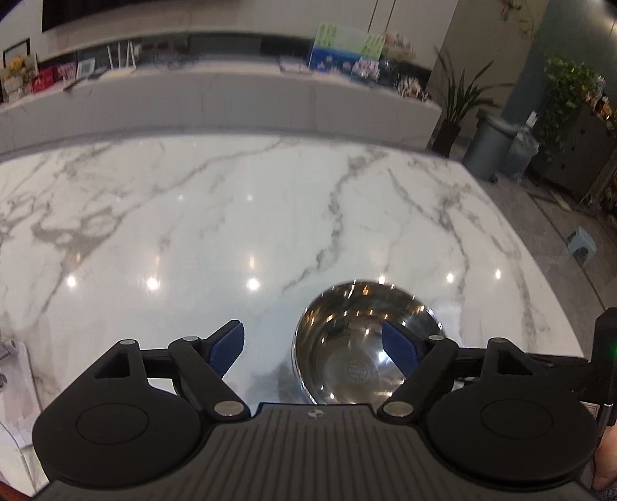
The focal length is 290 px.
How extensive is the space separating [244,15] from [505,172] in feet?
6.675

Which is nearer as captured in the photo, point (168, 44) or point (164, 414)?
point (164, 414)

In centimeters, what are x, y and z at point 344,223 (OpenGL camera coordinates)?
(4.0, 4.5, -38.1)

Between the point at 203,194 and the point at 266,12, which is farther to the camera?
the point at 266,12

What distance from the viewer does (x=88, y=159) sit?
0.368 m

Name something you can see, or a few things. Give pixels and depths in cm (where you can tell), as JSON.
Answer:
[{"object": "marble table", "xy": [231, 216], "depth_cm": 34.7}, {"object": "bowl", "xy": [358, 346]}]

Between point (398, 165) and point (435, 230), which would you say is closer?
point (435, 230)

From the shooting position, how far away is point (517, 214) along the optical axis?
4.722 feet

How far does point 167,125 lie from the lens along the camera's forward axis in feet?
3.900

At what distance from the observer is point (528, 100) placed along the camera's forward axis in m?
1.516

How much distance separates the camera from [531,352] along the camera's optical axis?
11.87 inches

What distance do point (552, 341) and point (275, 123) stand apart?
1.407 meters

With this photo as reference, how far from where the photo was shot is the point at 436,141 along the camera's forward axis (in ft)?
5.350

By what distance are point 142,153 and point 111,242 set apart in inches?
8.09

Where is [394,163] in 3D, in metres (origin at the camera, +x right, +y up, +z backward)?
(0.159, 0.186, -0.534)

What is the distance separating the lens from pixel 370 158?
521 millimetres

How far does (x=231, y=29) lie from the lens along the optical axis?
1083 millimetres

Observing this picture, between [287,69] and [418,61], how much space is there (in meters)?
0.815
